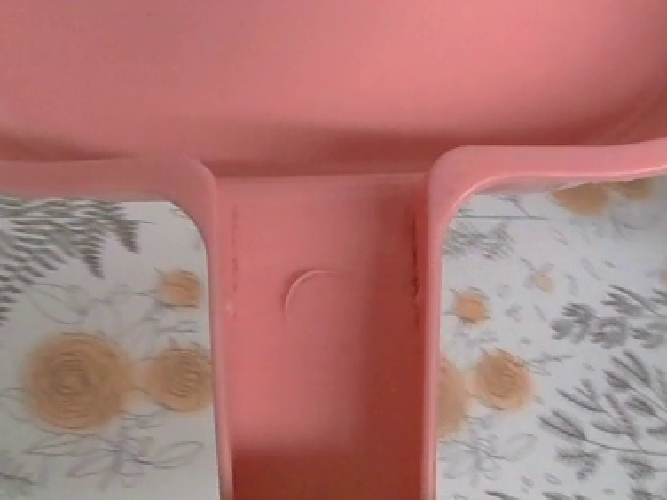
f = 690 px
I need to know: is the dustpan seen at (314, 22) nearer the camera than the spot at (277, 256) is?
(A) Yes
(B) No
B
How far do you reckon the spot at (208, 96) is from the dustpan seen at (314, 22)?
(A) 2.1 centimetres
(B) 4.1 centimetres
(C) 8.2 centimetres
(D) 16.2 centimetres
A
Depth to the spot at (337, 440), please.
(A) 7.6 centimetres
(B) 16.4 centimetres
A
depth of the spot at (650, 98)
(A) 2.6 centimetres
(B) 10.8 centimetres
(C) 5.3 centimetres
B
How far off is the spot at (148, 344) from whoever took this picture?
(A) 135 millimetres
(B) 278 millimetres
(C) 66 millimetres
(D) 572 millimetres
B
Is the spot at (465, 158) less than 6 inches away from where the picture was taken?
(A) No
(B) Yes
B
